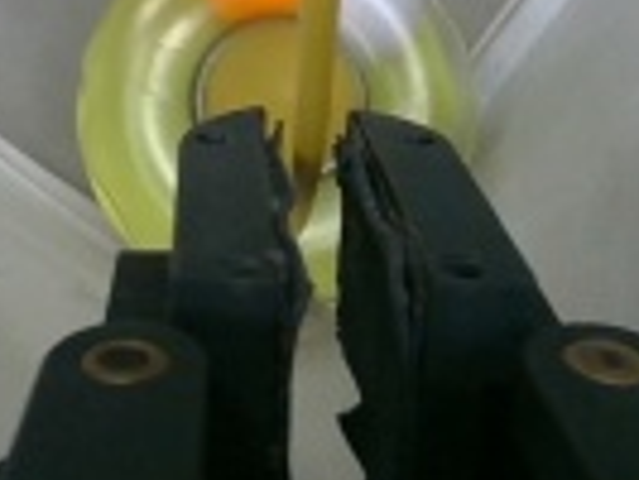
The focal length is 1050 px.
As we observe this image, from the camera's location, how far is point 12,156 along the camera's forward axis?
27.2 centimetres

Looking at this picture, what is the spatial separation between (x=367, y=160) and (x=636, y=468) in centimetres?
5.1

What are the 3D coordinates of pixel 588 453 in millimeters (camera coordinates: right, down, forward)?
(16, 12, 65)

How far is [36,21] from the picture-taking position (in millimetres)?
269

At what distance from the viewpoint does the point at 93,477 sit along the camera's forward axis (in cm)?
6.2

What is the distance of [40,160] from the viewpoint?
273 mm

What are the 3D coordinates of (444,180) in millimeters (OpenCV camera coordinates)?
(11, -6, 97)

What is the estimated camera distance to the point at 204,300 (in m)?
0.080

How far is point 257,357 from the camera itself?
0.081 meters

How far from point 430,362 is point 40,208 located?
208mm

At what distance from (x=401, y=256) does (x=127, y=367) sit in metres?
0.025

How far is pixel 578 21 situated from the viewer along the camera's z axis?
0.258 m

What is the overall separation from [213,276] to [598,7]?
0.623 feet

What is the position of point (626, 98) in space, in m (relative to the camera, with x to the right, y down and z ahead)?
(0.051, -0.024, 0.180)

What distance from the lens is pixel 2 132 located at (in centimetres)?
27.2

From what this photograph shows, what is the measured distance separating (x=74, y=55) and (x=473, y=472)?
214mm

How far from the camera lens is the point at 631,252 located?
13.7 cm
